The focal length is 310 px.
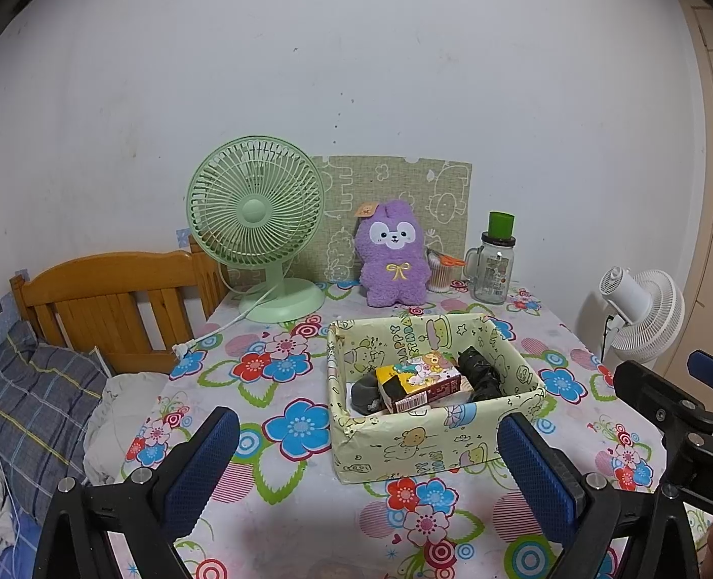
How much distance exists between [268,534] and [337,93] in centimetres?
71.8

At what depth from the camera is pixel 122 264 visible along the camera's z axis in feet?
2.066

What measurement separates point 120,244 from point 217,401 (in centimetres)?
58.5

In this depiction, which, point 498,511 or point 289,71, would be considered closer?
point 498,511

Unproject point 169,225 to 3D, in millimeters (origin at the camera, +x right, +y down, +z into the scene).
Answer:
(-445, -162, 640)

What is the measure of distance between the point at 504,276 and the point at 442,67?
0.476 meters

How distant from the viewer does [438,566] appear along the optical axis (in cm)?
17.1

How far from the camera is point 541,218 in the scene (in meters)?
0.678

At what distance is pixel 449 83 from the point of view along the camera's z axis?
0.551 m

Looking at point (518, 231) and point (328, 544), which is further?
point (518, 231)

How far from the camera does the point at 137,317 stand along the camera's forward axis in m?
0.713

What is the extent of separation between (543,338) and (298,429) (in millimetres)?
440

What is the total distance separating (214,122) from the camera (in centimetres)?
56.1

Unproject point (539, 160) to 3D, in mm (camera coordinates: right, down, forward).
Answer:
(437, -328, 619)

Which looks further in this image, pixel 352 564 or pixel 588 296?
pixel 588 296

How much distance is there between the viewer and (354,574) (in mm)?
170

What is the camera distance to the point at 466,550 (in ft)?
0.594
